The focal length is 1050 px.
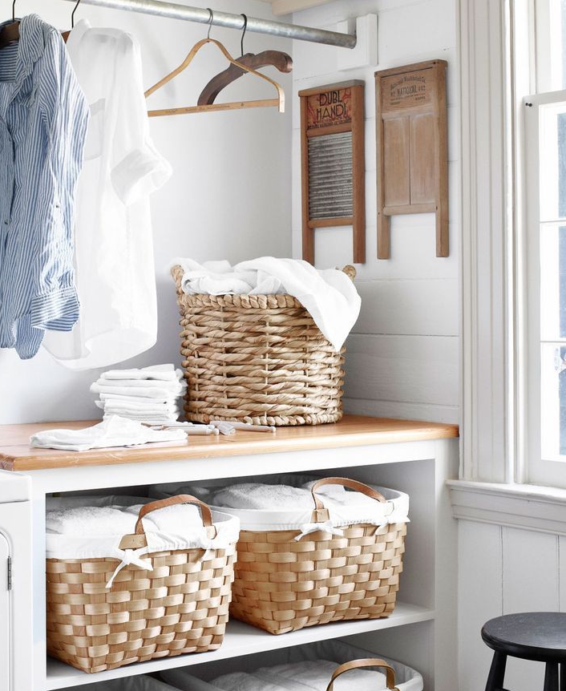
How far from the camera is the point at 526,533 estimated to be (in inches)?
97.7

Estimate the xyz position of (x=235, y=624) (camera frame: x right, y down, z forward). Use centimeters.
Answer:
(-11, 64, 244)

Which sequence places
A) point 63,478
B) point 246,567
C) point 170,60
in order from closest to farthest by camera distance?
point 63,478 → point 246,567 → point 170,60

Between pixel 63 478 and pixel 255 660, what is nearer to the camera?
pixel 63 478

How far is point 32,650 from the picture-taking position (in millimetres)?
1857

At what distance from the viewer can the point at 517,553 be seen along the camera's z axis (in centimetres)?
250

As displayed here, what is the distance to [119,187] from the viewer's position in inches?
90.1

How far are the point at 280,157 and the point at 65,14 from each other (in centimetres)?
78

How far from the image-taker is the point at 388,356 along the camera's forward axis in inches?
113

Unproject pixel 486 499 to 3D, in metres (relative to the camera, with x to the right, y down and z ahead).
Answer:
(0.48, 0.36, 2.54)

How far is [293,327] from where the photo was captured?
256 cm

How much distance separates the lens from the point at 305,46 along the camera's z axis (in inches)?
121

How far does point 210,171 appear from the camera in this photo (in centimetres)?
293

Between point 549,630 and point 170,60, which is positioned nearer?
point 549,630

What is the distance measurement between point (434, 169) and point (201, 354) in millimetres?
756

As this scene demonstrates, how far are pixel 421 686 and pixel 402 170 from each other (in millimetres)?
1286

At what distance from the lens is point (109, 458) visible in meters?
2.02

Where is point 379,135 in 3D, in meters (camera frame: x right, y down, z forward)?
(0.26, -0.57, 2.83)

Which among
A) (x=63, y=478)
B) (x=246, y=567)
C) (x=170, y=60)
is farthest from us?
(x=170, y=60)

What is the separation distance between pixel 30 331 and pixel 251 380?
0.58m

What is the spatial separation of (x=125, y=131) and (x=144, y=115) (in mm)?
56

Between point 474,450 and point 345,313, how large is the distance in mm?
459

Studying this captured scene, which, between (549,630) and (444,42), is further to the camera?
(444,42)
